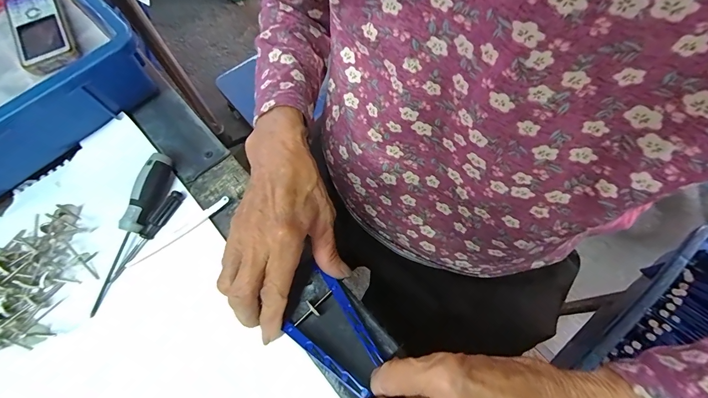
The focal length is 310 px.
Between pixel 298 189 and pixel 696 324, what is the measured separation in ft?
1.458

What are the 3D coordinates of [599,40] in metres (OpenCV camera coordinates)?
(0.101, -0.065, 0.127)

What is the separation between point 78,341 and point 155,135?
0.201 m

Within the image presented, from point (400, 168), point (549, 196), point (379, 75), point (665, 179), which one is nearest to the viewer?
point (665, 179)

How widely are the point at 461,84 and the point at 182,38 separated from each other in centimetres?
167.5

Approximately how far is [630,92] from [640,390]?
0.137m

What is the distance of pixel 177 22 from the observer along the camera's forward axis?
4.825 feet

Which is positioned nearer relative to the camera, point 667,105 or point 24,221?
point 667,105

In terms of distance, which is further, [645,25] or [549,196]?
[549,196]

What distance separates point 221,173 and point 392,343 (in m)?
0.226

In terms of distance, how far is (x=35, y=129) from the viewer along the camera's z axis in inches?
11.13

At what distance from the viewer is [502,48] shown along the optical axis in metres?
0.144

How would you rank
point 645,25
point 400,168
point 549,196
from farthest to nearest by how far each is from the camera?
point 400,168 → point 549,196 → point 645,25

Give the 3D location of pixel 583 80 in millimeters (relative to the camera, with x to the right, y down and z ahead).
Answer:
(104, -54, 140)

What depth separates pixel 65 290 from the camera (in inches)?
10.56

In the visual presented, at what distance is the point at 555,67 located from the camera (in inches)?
5.44

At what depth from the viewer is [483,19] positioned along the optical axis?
14.5 centimetres

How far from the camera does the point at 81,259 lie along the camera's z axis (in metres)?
0.280

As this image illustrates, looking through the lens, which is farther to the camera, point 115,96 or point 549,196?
point 115,96

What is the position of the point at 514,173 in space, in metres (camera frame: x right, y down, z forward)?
(0.098, -0.016, 0.187)

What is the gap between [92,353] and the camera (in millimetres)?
260

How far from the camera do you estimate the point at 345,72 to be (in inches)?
9.29

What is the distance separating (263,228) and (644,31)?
209 mm
